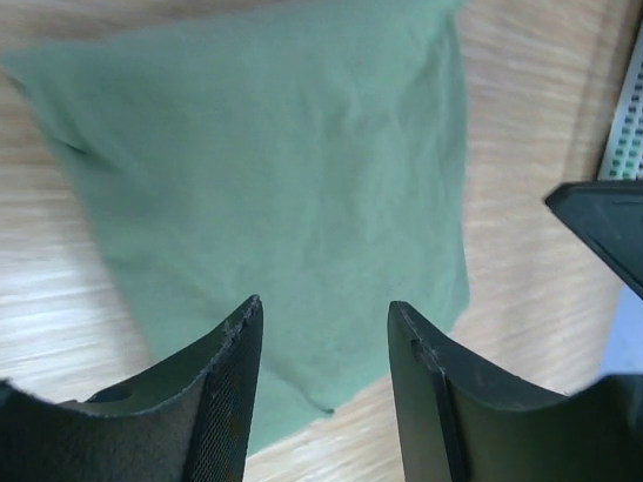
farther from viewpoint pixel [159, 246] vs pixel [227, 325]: pixel [159, 246]
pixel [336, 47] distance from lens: 7.9 inches
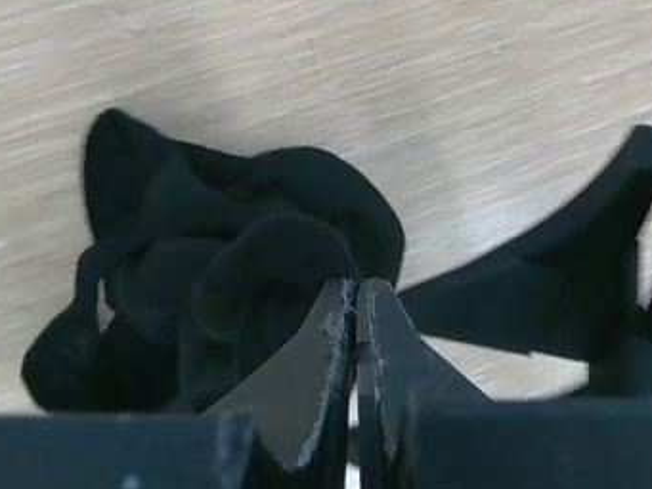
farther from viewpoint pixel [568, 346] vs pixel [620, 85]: pixel [620, 85]
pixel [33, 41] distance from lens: 18.9 inches
